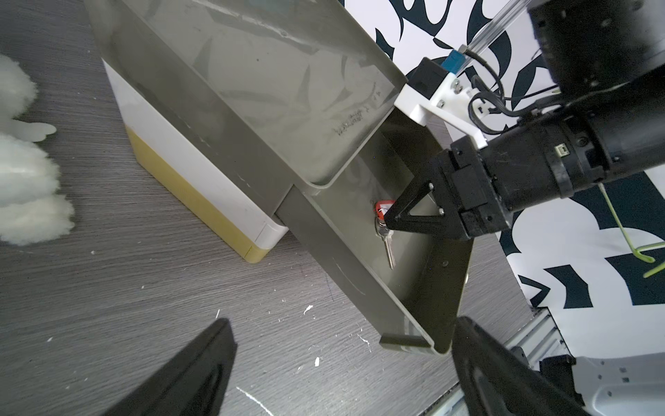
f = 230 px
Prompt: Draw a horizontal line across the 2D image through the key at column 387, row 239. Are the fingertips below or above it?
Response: Below.

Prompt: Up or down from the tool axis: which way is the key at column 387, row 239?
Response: down

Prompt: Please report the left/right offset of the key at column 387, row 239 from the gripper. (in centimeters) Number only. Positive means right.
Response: +5.1

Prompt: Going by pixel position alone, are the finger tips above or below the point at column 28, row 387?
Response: Above.

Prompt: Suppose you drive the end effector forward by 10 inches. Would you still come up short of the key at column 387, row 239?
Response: Nope.

